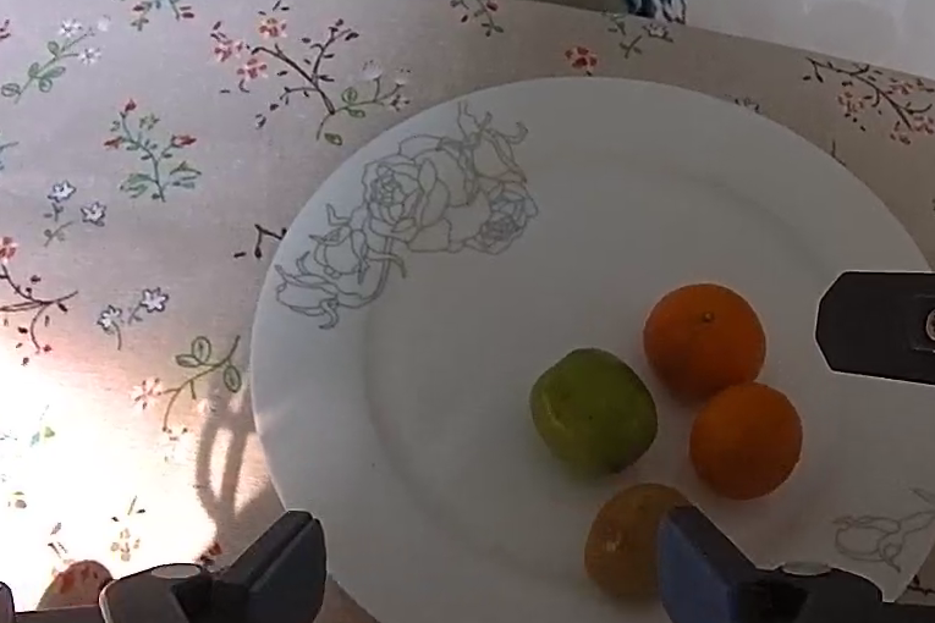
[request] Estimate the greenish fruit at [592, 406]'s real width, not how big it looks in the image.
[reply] 2.9 centimetres.
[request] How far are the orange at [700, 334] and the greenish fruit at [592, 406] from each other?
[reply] 3.6 centimetres.
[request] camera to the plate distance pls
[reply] 28.6 centimetres.
